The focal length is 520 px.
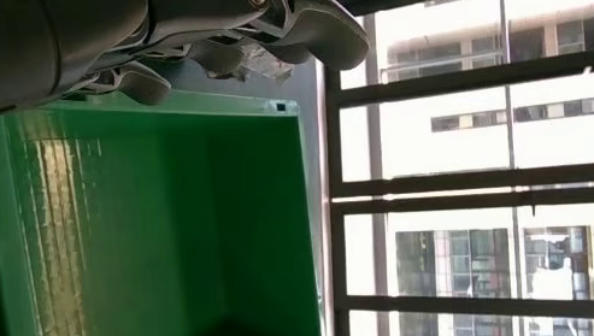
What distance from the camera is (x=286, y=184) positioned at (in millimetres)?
568

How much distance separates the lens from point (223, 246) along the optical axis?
23.80 inches

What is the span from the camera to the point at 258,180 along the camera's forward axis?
578 mm

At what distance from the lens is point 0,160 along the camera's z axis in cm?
21.7

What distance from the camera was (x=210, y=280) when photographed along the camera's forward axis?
0.587 meters

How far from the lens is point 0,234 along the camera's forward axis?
8.36 inches

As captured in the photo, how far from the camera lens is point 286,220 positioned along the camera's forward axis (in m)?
0.572

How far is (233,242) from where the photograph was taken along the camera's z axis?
597 mm
